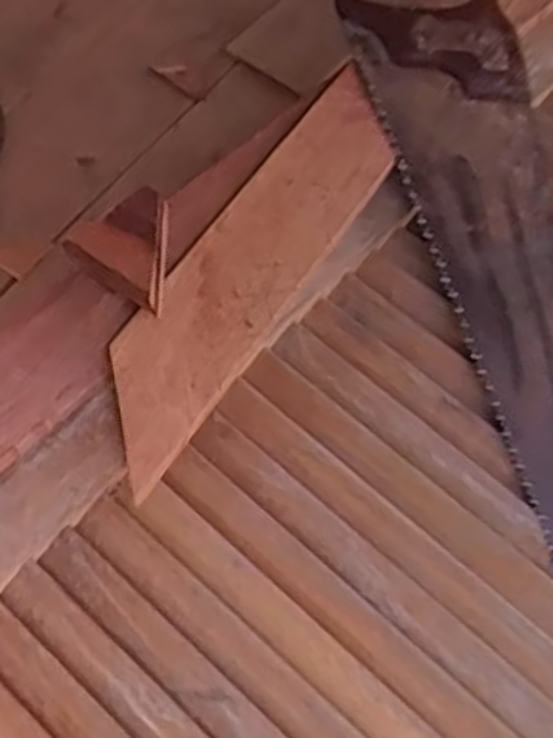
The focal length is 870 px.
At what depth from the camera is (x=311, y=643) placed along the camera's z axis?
429 mm

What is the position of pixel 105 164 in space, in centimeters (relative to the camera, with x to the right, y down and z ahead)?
(-24.0, -28.6, 124.1)

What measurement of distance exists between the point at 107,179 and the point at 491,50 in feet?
2.57

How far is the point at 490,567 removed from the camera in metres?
0.45

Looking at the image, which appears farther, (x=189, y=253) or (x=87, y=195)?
(x=87, y=195)

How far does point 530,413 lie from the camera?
0.49 m

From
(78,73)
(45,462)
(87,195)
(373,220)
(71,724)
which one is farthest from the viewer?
(78,73)

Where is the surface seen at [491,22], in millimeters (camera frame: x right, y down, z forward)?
(135, -217, 563)

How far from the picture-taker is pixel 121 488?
1.522ft

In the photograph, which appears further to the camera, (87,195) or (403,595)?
(87,195)

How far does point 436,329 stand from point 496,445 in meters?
0.08

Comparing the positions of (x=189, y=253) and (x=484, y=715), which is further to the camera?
(x=189, y=253)

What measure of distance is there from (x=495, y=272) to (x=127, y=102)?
0.93 metres

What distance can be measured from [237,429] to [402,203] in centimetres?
17.9

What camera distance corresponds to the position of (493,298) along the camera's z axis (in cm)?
51.0

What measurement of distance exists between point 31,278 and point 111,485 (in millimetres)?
702

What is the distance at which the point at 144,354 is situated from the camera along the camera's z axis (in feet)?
1.55

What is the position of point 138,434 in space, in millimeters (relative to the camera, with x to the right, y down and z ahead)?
(-72, 34, 452)

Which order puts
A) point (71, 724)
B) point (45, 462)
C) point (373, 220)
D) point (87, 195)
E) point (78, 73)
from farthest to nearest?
point (78, 73)
point (87, 195)
point (373, 220)
point (45, 462)
point (71, 724)

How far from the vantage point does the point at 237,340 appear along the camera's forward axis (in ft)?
1.57

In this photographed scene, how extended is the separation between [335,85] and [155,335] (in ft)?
0.67

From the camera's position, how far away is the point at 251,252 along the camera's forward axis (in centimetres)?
50.3

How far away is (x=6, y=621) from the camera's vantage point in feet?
1.41
